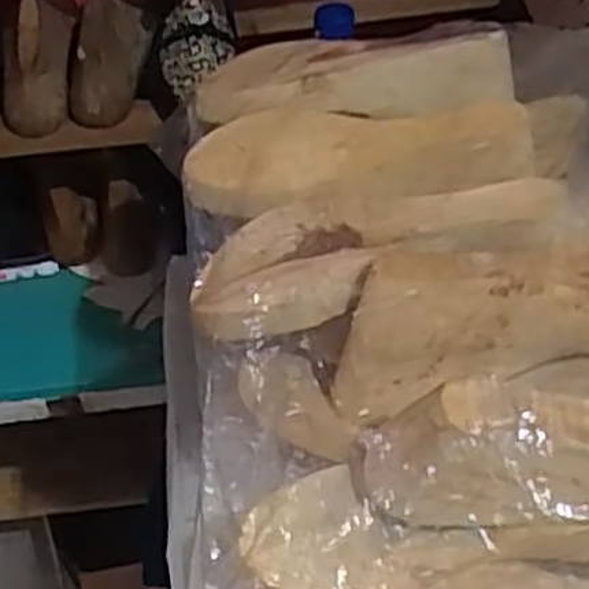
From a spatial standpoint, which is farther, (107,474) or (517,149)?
(107,474)

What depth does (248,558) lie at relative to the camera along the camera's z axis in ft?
1.492

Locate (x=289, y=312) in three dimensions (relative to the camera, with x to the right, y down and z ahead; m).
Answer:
(-0.003, 0.010, 0.524)

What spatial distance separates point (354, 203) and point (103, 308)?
1.705 feet

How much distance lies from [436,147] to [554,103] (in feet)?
0.725

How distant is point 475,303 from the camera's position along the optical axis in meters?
0.498

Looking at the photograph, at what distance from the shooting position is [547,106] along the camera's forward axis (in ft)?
2.489

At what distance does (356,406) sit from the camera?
0.527 metres

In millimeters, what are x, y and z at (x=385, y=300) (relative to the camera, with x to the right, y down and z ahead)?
(45, 3, 494)

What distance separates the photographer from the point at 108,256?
103.7 cm

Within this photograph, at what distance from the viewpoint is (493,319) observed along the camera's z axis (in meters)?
0.501

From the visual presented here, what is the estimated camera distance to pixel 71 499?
1.328 metres

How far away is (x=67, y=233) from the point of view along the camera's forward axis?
1035mm

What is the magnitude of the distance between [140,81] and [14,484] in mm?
680

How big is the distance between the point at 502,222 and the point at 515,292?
0.052 meters

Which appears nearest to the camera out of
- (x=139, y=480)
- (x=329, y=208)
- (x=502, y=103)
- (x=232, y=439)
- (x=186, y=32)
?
(x=232, y=439)

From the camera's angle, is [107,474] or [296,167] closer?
[296,167]

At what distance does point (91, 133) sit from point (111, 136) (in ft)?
0.064

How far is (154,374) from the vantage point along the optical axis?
3.108ft

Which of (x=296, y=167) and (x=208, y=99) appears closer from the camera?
(x=296, y=167)

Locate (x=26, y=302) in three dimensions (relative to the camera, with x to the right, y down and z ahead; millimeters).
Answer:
(-291, 8, 1035)

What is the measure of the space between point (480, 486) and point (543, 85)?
15.83 inches

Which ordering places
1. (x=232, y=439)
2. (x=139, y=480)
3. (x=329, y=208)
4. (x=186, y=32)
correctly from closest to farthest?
1. (x=232, y=439)
2. (x=329, y=208)
3. (x=186, y=32)
4. (x=139, y=480)
